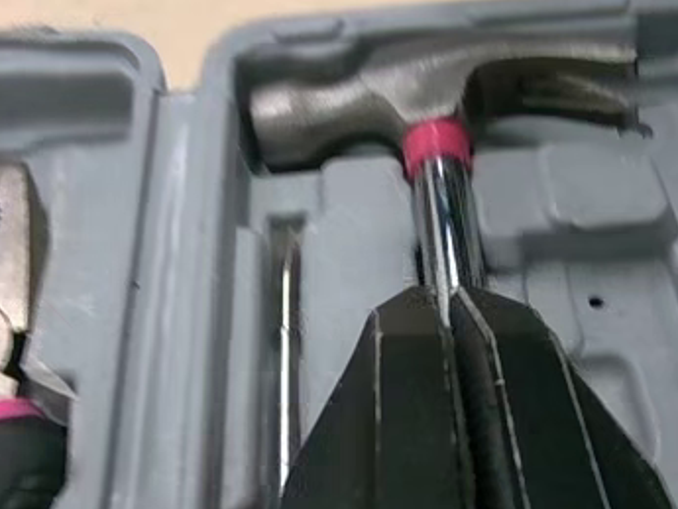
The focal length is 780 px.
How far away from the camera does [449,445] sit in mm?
63

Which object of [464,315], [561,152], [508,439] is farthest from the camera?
[561,152]

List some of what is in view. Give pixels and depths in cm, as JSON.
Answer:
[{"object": "hammer", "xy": [433, 85], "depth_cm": 15.0}]

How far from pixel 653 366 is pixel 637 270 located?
20 mm

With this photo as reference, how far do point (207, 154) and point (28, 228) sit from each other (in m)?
0.035

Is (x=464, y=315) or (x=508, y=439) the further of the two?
(x=464, y=315)

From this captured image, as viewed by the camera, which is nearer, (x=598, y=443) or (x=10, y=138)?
(x=598, y=443)

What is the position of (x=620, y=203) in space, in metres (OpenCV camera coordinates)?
(0.048, -0.009, 0.130)

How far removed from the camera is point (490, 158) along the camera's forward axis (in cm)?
13.9

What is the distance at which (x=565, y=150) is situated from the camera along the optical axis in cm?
13.7

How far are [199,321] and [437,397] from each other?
61 millimetres

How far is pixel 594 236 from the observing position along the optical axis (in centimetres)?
13.0

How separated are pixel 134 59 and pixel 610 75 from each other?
95mm

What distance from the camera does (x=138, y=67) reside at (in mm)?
159

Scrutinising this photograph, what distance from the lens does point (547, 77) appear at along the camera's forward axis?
6.10 inches

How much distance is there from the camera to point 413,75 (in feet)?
0.496

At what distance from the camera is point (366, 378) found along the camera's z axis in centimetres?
7.9

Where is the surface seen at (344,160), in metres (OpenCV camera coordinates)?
(0.001, -0.017, 0.145)
